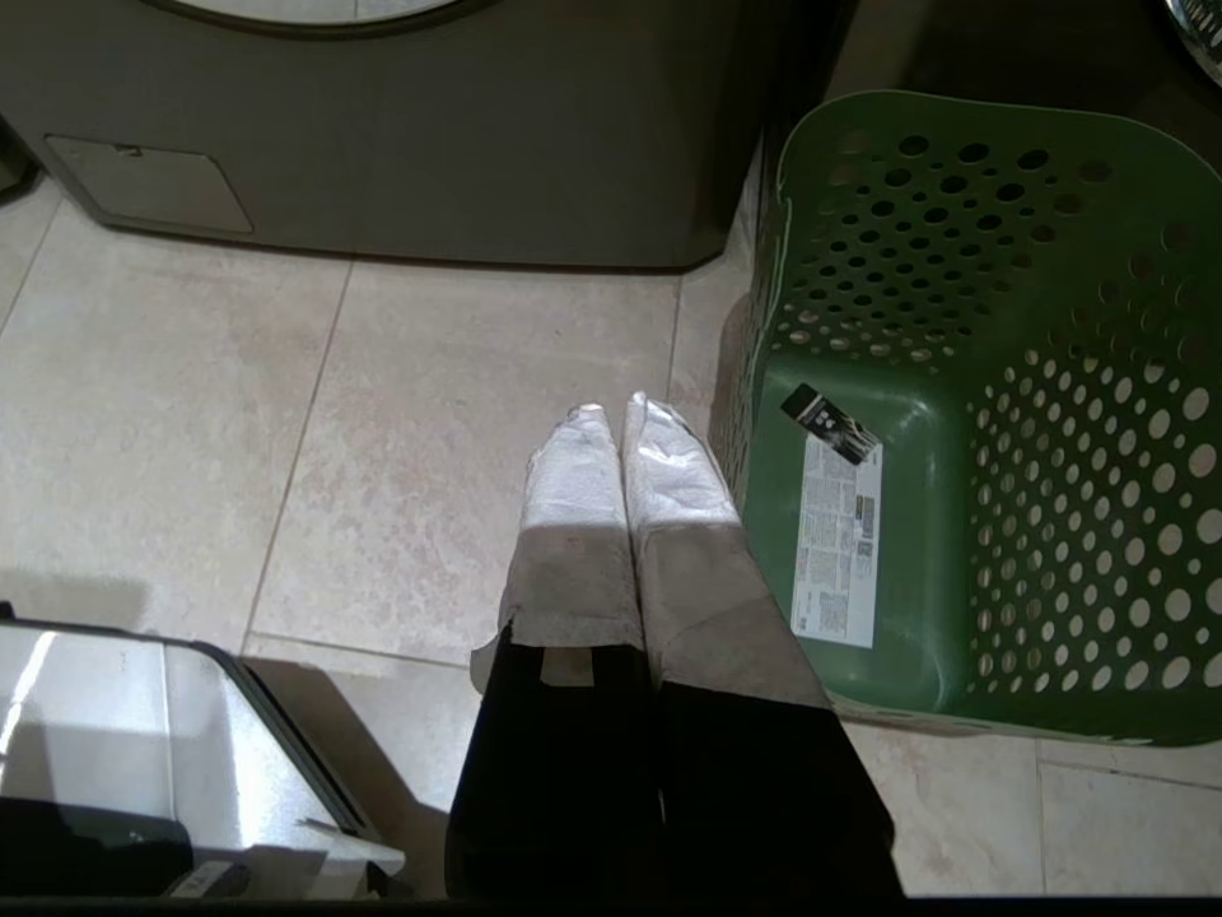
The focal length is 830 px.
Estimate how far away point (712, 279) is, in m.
0.843
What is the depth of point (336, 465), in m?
0.772
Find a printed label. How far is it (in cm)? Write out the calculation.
Pixel: (836, 524)
Edges: (831, 640), (842, 455)
Size in the image = sqrt((842 - 831)^2 + (640 - 455)^2) = 185 px
Actual size: about 17.2 cm
Distance = focal length * actual size / size in the image = 830 * 17.2 / 185 = 77.2 cm
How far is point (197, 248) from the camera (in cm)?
86.6
